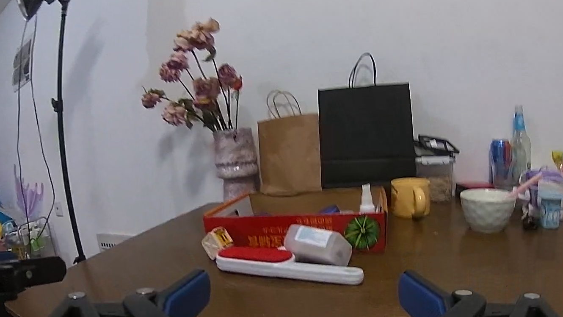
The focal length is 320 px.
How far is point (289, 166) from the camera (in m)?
0.927
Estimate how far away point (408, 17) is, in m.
0.802
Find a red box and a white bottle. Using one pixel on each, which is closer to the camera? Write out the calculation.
Red box: at (364, 231), depth ≈ 50.4 cm
White bottle: at (310, 244), depth ≈ 44.3 cm
Depths: 44.3 < 50.4
Closer to the camera: white bottle
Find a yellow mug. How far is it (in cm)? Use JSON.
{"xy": [411, 190], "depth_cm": 67.5}
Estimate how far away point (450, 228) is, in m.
0.587
